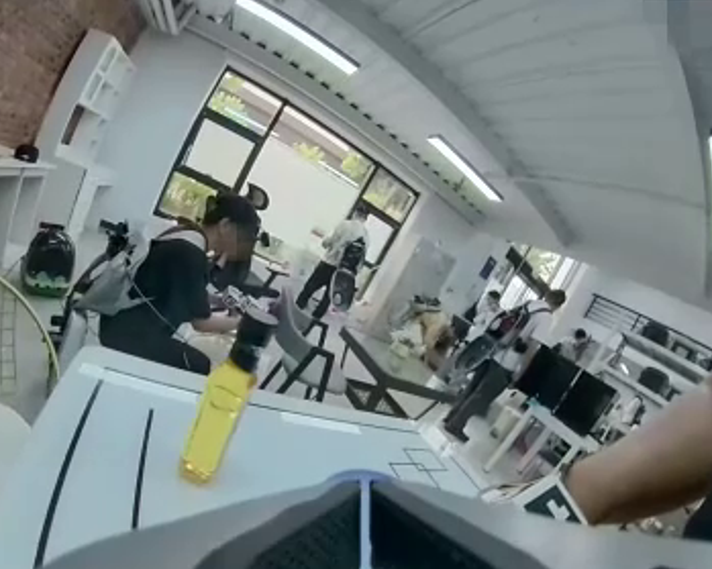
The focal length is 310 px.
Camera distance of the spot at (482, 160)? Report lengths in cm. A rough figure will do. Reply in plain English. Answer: Maybe 362 cm.
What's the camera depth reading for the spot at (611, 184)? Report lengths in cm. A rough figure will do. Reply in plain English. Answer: 233 cm, roughly.
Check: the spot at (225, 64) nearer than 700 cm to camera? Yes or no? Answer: Yes.
